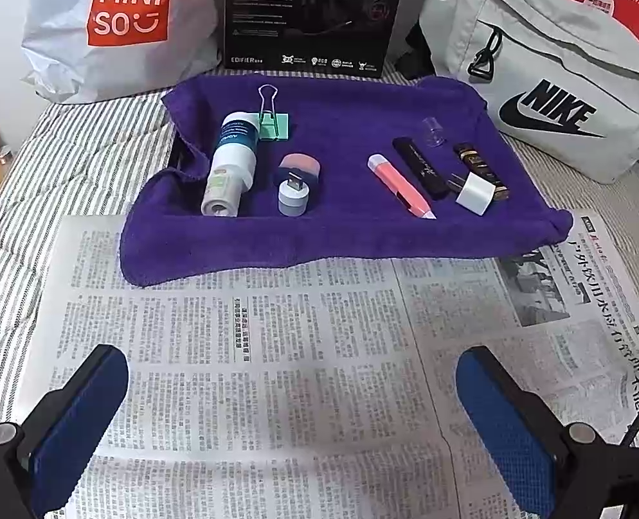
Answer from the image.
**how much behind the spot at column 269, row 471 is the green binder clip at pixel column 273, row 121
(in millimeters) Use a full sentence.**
Relative to the camera, the green binder clip at pixel column 273, row 121 is deeper than the spot at column 269, row 471 by 163 millimeters.

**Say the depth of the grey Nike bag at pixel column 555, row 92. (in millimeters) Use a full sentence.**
The range from the camera to the grey Nike bag at pixel column 555, row 92 is 378 millimeters.

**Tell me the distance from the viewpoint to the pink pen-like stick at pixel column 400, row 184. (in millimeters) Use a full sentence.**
The pink pen-like stick at pixel column 400, row 184 lies at roughly 340 millimeters from the camera.

